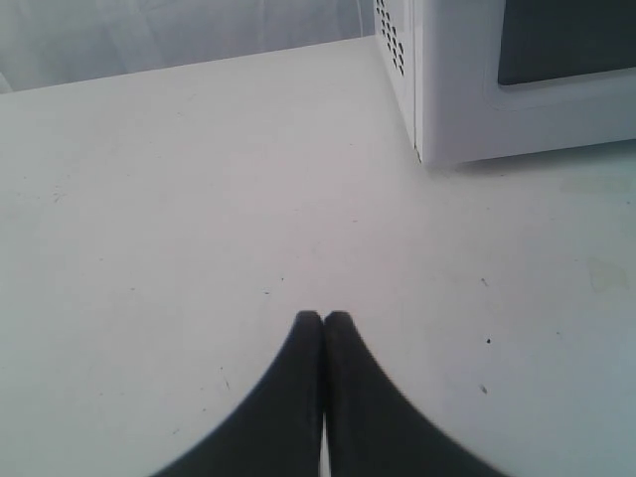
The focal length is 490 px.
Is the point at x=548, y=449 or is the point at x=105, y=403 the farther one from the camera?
The farther one is the point at x=105, y=403.
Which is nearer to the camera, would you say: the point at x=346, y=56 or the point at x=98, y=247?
The point at x=98, y=247 is closer to the camera.
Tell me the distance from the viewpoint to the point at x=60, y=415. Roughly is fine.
29 cm from the camera.
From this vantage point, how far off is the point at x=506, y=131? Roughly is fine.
About 41 cm.
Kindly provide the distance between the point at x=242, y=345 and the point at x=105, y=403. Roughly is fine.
Roughly 9 cm.
